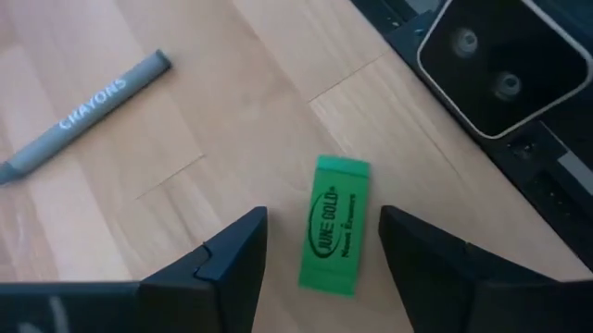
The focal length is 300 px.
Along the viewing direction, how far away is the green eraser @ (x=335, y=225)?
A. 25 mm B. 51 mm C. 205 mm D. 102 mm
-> D
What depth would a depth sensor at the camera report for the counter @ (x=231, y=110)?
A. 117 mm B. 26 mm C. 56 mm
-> A
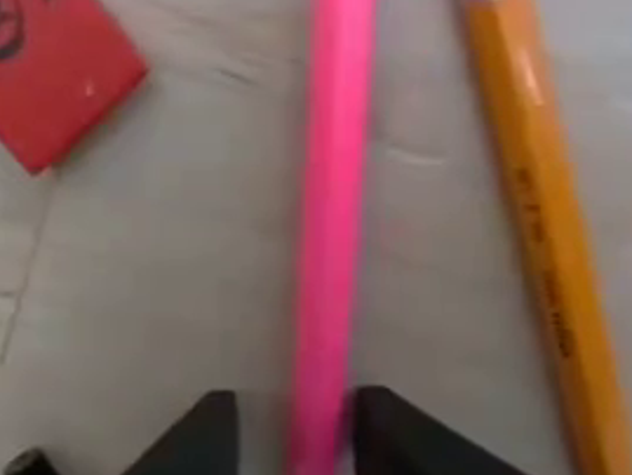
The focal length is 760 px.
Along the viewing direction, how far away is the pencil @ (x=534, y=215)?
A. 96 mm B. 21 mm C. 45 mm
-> A
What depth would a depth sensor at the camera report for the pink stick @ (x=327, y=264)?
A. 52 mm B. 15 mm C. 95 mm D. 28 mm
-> C
